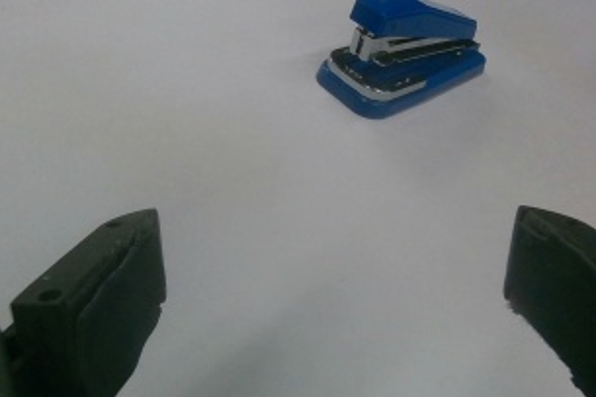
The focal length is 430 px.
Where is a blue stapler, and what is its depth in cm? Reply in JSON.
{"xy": [409, 57], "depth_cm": 26.4}
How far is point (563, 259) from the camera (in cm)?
7.5
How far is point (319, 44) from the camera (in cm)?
31.2
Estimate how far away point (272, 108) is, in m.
0.25
